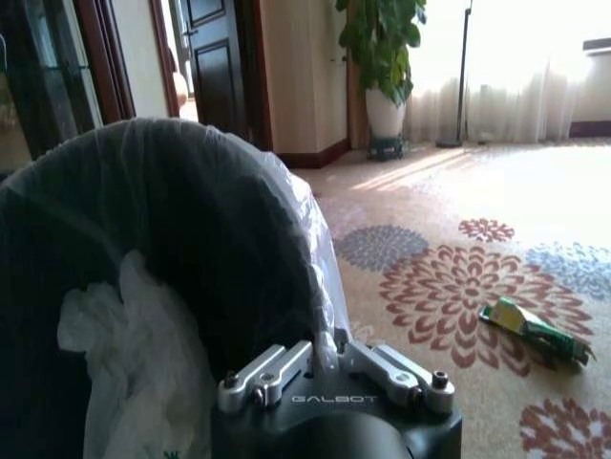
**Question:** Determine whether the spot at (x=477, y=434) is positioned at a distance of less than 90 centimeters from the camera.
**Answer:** yep

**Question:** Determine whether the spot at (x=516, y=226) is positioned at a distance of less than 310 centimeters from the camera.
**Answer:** yep

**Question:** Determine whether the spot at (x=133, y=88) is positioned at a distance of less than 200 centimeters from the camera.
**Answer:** yep

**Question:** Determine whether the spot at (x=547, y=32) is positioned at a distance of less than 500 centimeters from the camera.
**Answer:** yep

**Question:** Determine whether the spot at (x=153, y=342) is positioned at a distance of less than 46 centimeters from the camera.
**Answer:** yep

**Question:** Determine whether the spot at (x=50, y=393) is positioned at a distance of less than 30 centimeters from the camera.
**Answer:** yep

